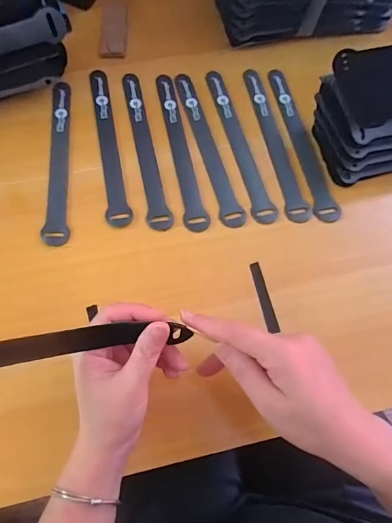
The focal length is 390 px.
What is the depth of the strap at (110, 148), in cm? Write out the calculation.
Opposite edges: (92, 72), (121, 227)
Real size ≈ 17.0 cm
Size in pixels = √((121 − 92)² + (227 − 72)²) = 158 px
Depth = focal length × real size / size in pixels = 390 × 17.0 / 158 = 42.0 cm
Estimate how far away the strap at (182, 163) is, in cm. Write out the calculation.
Opposite edges: (167, 76), (199, 232)
Real size ≈ 17.2 cm
Size in pixels = √((199 − 167)² + (232 − 76)²) = 159 px
Depth = focal length × real size / size in pixels = 390 × 17.2 / 159 = 42.2 cm
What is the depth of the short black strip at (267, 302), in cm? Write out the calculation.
Opposite edges: (253, 263), (275, 333)
Real size ≈ 7.1 cm
Size in pixels = √((275 − 253)² + (333 − 263)²) = 73 px
Depth = focal length × real size / size in pixels = 390 × 7.1 / 73 = 37.9 cm
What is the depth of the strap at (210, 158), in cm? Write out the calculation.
Opposite edges: (176, 76), (237, 227)
Real size ≈ 17.6 cm
Size in pixels = √((237 − 176)² + (227 − 76)²) = 163 px
Depth = focal length × real size / size in pixels = 390 × 17.6 / 163 = 42.1 cm
